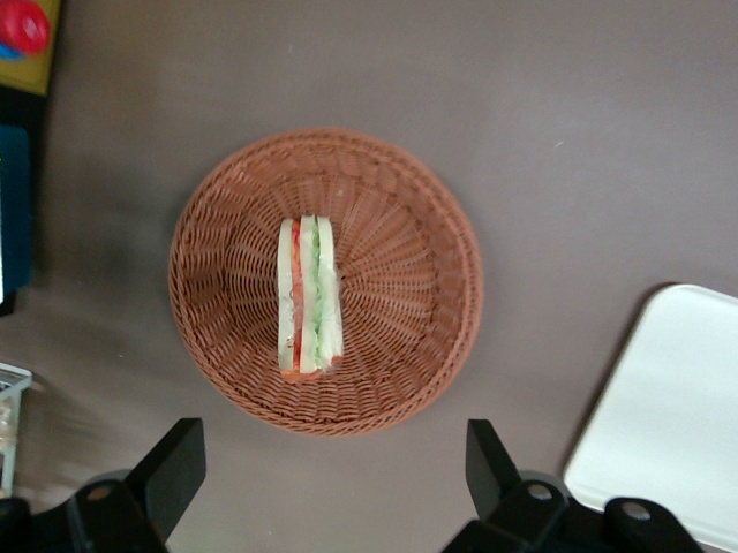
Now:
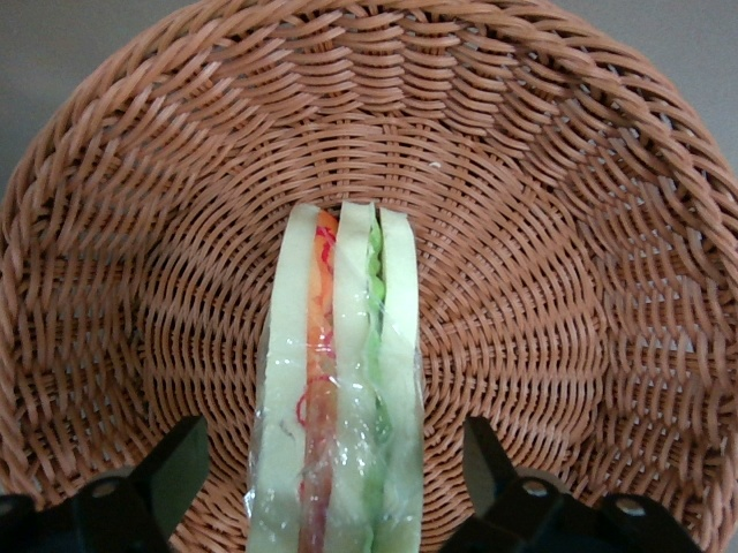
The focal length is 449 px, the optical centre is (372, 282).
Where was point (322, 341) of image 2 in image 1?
[297, 271]
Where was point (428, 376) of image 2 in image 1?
[352, 285]
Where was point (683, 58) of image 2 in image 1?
[446, 125]
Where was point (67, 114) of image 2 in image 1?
[191, 199]
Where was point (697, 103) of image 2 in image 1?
[457, 144]
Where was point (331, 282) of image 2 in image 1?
[296, 249]
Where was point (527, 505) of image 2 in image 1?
on the gripper
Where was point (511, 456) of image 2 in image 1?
[397, 318]
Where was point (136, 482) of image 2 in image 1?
on the gripper
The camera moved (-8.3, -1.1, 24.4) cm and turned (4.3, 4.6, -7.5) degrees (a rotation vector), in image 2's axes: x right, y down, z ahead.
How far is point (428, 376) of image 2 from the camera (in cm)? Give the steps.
In image 1: (352, 285)
Lens distortion: small
Corrected for the turn = (352, 285) rotated by (-4.3, -4.6, 7.5) degrees = (313, 314)
Shift in x = 313 - 428 = -115 px
Pixels from centre = 313 - 372 = -59 px
Depth = (focal length * move right - pixels from centre * move ahead) / shift = (449 * (-8.3) - (-59) * 24.4) / (-115) = (-3726.7 - (-1439.6)) / (-115) = -2287.1 / (-115) = 19.9 cm
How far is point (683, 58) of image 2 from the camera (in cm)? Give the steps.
In image 1: (446, 125)
Lens distortion: small
Corrected for the turn = (446, 125) rotated by (-4.3, -4.6, 7.5) degrees = (425, 172)
Shift in x = 425 - 683 = -258 px
Pixels from centre = 425 - 372 = 53 px
Depth = (focal length * move right - pixels from centre * move ahead) / shift = (449 * (-8.3) - 53 * 24.4) / (-258) = (-3726.7 - 1293.2) / (-258) = -5019.9 / (-258) = 19.5 cm
